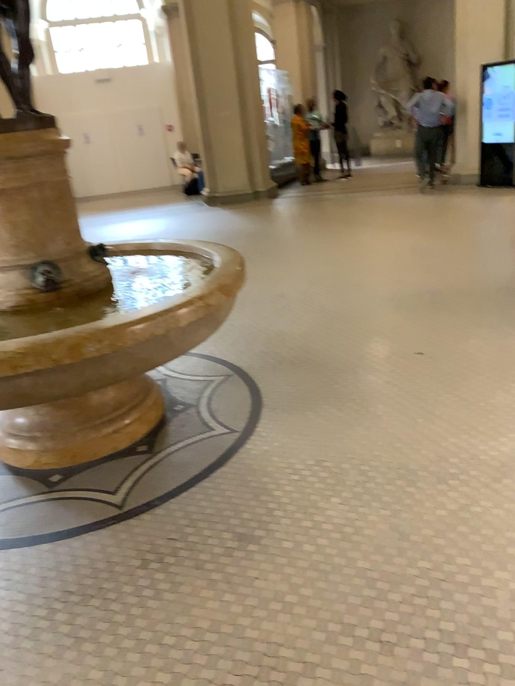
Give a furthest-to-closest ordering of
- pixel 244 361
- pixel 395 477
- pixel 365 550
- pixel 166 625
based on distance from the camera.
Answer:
pixel 244 361, pixel 395 477, pixel 365 550, pixel 166 625

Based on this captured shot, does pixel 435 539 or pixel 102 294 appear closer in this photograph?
pixel 435 539

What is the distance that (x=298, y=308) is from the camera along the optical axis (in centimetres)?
451

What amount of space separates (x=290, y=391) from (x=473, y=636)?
1.71m

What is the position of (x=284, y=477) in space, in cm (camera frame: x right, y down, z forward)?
(12, 58, 245)

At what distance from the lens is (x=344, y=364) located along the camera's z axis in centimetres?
345

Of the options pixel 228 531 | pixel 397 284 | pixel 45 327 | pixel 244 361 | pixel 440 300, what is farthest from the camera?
pixel 397 284

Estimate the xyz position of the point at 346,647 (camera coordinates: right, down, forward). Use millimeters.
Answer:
(256, 871, 1647)

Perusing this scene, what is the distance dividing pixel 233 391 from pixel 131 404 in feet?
2.01

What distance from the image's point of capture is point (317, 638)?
1.68m

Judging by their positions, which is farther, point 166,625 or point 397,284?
point 397,284

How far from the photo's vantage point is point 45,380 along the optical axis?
209 cm

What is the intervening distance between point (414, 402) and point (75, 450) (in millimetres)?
1687

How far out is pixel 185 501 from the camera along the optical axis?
2.37 metres

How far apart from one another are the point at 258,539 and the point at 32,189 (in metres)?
1.76

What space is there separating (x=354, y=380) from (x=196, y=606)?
5.56 ft

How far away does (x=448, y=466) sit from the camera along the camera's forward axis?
93.9 inches

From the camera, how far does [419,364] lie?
3330mm

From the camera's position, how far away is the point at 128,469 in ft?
8.66

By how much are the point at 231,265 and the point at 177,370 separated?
40.2 inches

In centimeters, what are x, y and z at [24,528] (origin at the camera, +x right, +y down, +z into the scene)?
(-95, 75, 233)

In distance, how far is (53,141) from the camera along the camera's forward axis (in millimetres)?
2531
